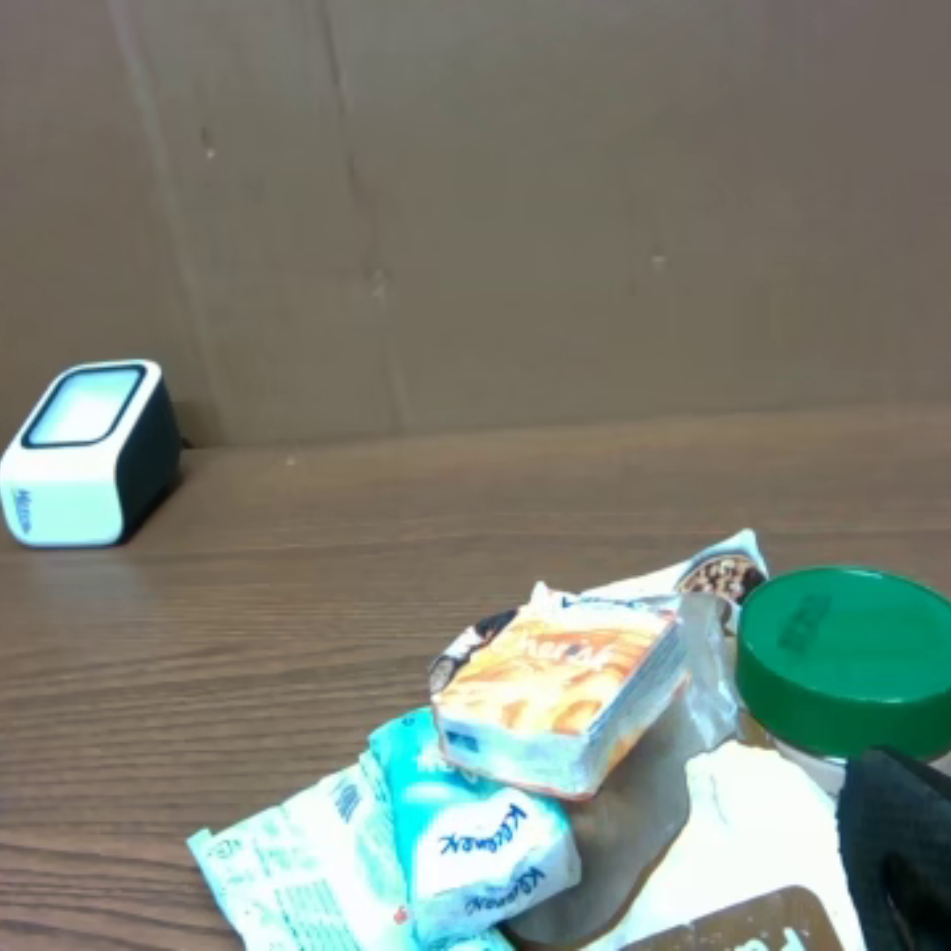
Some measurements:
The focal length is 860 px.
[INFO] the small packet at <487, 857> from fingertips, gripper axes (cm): right by 1.5, down by 12.0, forward by 9.6
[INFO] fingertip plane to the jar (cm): 13.3
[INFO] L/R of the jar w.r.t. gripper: right
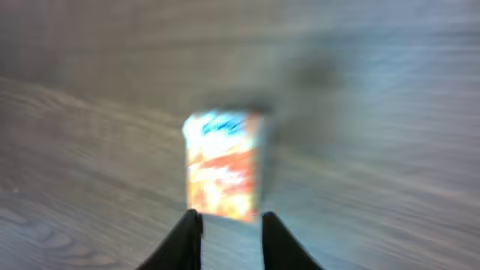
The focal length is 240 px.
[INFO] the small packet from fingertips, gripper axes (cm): left by 0.9, up by 0.8, forward by 6.7
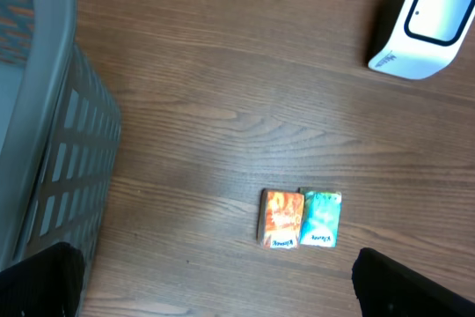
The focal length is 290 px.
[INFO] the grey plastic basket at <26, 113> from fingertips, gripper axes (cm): left by 7.6, up by 3.8, forward by 4.1
